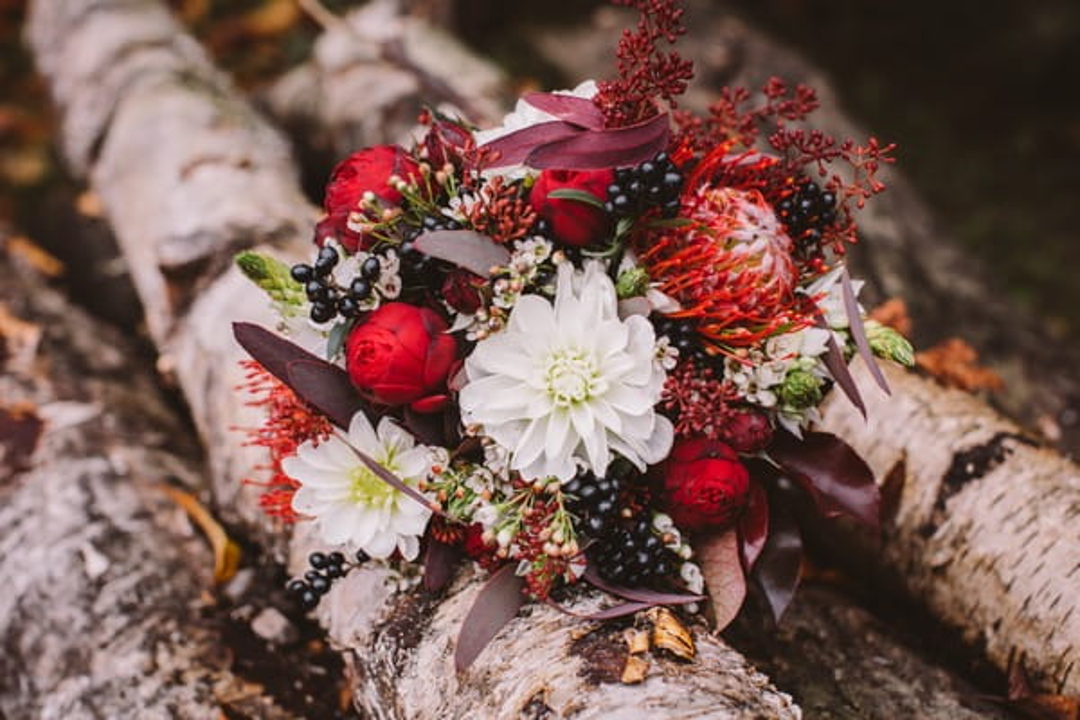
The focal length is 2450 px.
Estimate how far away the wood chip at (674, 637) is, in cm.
114.2
